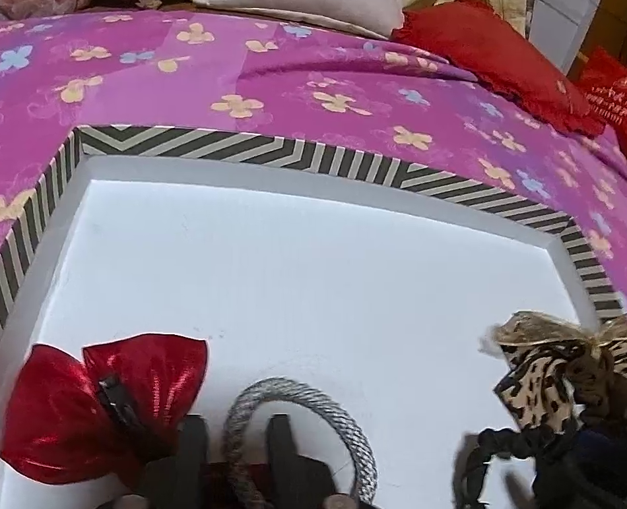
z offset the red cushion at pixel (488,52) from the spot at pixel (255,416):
46.2 centimeters.
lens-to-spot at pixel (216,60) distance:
33.4 centimeters.
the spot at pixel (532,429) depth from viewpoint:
15.5 centimeters.
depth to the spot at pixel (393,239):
22.8 centimeters.
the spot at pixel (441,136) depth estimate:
36.3 centimeters.
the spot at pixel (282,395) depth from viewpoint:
14.4 centimeters.
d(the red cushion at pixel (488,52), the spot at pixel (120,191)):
66.0 centimeters.
